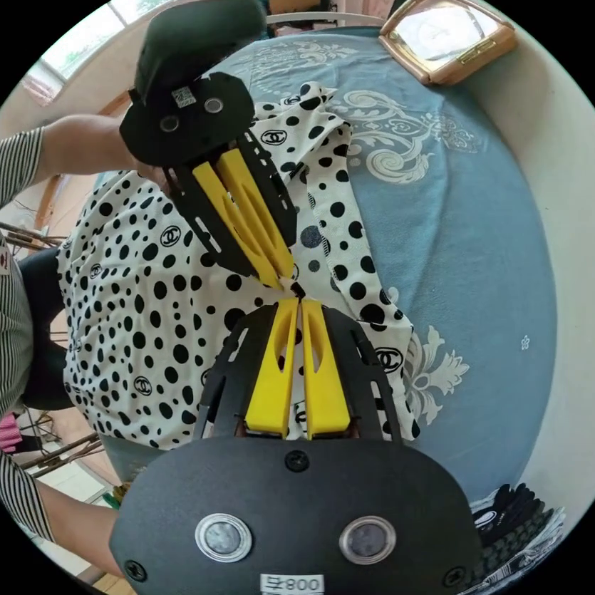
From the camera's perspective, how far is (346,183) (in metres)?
0.223

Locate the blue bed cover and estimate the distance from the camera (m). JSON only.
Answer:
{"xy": [467, 244], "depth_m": 0.203}

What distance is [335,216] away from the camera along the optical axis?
22.4cm

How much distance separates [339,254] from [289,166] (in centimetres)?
13.5

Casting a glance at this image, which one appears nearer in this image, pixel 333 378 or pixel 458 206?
pixel 333 378

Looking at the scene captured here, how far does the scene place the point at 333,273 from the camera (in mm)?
220

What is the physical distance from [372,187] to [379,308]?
0.156 metres

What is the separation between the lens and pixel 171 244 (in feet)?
0.808

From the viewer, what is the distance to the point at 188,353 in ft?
0.759

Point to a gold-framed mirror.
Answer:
(445, 34)

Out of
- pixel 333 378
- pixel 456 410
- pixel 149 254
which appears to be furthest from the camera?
pixel 149 254

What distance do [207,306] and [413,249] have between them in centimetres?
26.2

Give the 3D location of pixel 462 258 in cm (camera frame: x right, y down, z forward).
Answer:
(21.5, -5.3, 20.3)

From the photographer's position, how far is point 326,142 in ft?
0.767

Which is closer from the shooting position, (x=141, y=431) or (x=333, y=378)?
(x=333, y=378)

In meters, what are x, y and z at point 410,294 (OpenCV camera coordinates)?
(0.132, -0.004, 0.210)

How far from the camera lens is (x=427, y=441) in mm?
190

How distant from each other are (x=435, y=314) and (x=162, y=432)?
1.365ft

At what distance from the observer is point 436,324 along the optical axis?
0.667ft
